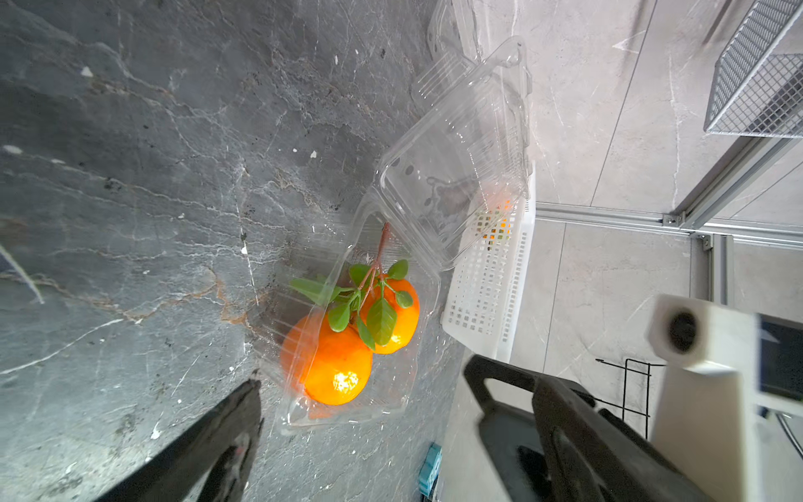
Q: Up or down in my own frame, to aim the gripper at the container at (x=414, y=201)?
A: down
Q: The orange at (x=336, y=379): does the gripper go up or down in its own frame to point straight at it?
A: down
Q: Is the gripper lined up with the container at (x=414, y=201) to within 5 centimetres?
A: yes
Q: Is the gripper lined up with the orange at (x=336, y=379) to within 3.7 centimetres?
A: no
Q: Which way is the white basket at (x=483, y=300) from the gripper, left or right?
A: right
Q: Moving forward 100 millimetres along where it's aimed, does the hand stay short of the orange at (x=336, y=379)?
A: no
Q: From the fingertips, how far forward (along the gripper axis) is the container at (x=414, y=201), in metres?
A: 0.268 metres
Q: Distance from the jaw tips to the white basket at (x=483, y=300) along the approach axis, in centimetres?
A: 30.3 centimetres
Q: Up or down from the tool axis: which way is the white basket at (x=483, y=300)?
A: down
